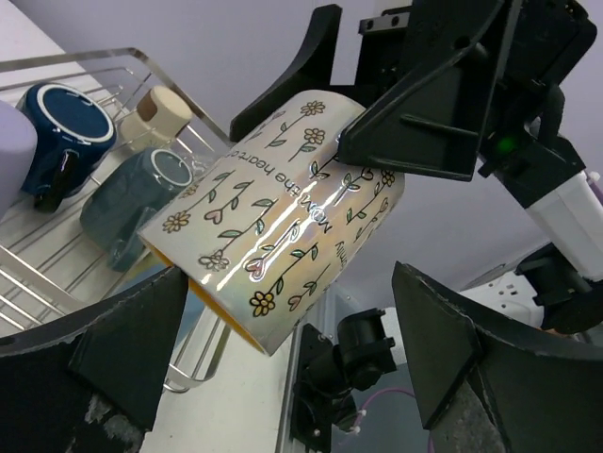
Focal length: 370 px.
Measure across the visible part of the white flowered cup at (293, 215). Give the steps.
Real size ≈ 7.5 cm
Edges: (231, 152), (344, 267)
Apparent size = √((344 - 231)² + (267 - 152)²) = 161 px
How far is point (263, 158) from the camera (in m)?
0.164
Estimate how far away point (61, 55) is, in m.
0.396
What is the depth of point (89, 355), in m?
0.085
